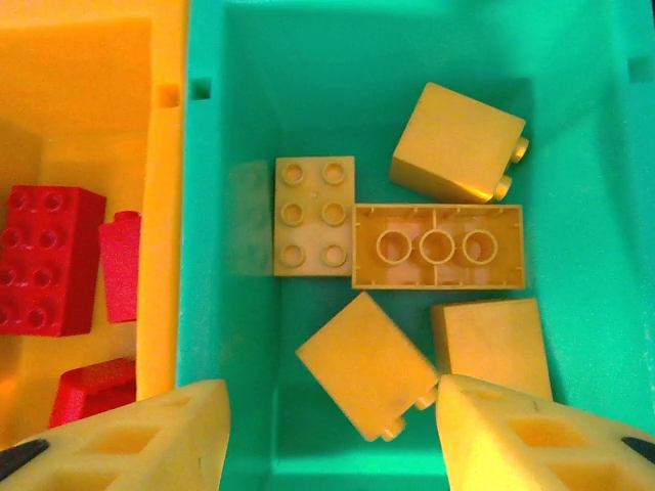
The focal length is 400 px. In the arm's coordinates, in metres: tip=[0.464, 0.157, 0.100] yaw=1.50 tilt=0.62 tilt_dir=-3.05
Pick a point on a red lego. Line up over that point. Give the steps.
Red lego: pixel (51, 250)
Where the gripper would land: (347, 370)
Gap right in the picture: about -0.123 m
Gap up in the picture: about 0.047 m
Picture right, in the arm's axes = (cos(yaw), sin(yaw)) = (cos(1.50), sin(1.50)) = (0.071, 0.997)
Picture up, in the arm's axes = (-sin(yaw), cos(yaw)) = (-0.997, 0.071)
Move = gap right * picture right + gap up * picture up = -0.123 * (0.071, 0.997) + 0.047 * (-0.997, 0.071) = (-0.056, -0.119) m
Goal = tip + move = (0.464, 0.157) + (-0.056, -0.119) = (0.408, 0.038) m
Length of the move = sqrt((-0.056)^2 + (-0.119)^2) = 0.132 m
Lined up already (within 0.02 m)? 0.132 >= 0.02, so no
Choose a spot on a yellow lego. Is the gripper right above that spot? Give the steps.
Yellow lego: pixel (457, 145)
Where the gripper would land: (347, 370)
Gap right in the picture: about 0.042 m
Gap up in the picture: about 0.078 m
Picture right, in the arm's axes = (cos(yaw), sin(yaw)) = (cos(1.50), sin(1.50)) = (0.071, 0.997)
Picture up, in the arm's axes = (-sin(yaw), cos(yaw)) = (-0.997, 0.071)
Move = gap right * picture right + gap up * picture up = 0.042 * (0.071, 0.997) + 0.078 * (-0.997, 0.071) = (-0.075, 0.047) m
Goal = tip + move = (0.464, 0.157) + (-0.075, 0.047) = (0.389, 0.204) m
Length of the move = sqrt((-0.075)^2 + 0.047^2) = 0.089 m
Lined up (within 0.02 m)? 0.089 >= 0.02, so no
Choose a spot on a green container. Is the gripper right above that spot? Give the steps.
Green container: pixel (317, 77)
Where the gripper would land: (347, 370)
Gap right in the picture: about -0.007 m
Gap up in the picture: about 0.102 m
Picture right, in the arm's axes = (cos(yaw), sin(yaw)) = (cos(1.50), sin(1.50)) = (0.071, 0.997)
Picture up, in the arm's axes = (-sin(yaw), cos(yaw)) = (-0.997, 0.071)
Move = gap right * picture right + gap up * picture up = -0.007 * (0.071, 0.997) + 0.102 * (-0.997, 0.071) = (-0.102, 0.000) m
Goal = tip + move = (0.464, 0.157) + (-0.102, 0.000) = (0.362, 0.157) m
Length of the move = sqrt((-0.102)^2 + 0.000^2) = 0.102 m
Lined up (within 0.02 m)? 0.102 >= 0.02, so no
